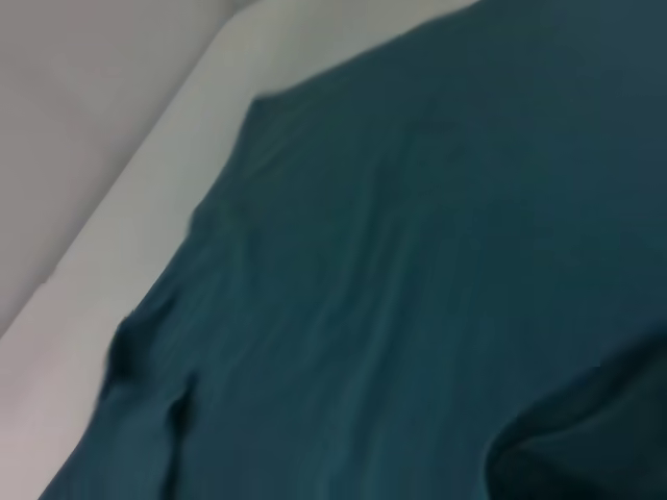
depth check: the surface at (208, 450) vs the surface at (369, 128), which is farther surface at (369, 128)
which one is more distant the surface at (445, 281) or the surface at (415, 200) surface at (415, 200)
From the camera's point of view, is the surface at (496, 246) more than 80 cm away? no
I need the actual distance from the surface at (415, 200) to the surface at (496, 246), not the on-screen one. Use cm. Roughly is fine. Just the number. 9
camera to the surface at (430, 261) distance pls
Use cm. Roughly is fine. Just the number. 40
